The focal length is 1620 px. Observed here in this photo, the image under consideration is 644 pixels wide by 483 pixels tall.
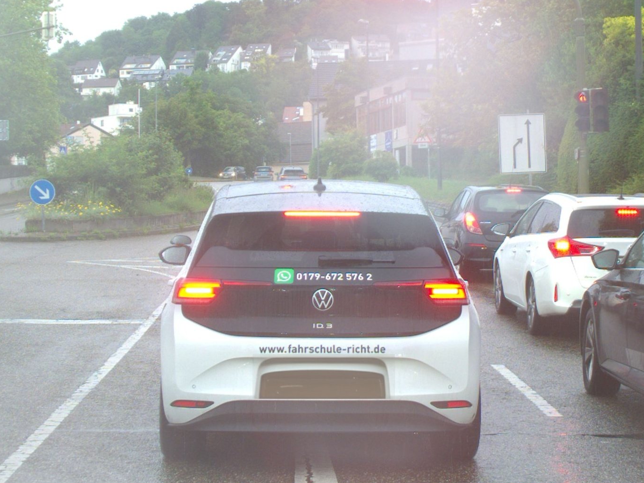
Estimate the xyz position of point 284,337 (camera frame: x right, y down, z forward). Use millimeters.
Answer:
(-193, 488, 8321)

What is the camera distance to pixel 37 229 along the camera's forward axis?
40.3 metres

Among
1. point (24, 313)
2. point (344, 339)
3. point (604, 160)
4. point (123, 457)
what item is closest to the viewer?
point (344, 339)

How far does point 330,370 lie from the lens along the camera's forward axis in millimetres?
8301

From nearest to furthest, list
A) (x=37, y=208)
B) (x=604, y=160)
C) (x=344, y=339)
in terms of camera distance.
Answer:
(x=344, y=339)
(x=604, y=160)
(x=37, y=208)

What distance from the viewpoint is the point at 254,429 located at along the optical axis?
844 cm

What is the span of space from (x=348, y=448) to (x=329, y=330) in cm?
66

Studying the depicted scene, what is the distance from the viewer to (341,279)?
8.42m

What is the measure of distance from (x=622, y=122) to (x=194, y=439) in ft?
80.1

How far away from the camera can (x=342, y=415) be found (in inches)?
326

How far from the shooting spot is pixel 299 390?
8.36 meters

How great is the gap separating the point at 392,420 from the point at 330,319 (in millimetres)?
631

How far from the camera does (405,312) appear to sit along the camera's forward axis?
8357 mm

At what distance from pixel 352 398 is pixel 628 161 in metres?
27.4

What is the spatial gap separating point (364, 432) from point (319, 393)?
0.31 meters

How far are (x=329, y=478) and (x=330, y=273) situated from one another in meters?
1.06

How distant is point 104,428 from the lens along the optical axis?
33.4 ft

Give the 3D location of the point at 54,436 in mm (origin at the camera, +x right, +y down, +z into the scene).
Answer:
(-1637, 1185, 9885)

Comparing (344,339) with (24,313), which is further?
(24,313)

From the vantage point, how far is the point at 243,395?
8.31 metres

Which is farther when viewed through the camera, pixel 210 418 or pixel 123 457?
pixel 123 457

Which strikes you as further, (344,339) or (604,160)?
(604,160)

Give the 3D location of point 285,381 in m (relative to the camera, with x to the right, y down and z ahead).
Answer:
(-0.19, 0.71, 8.19)
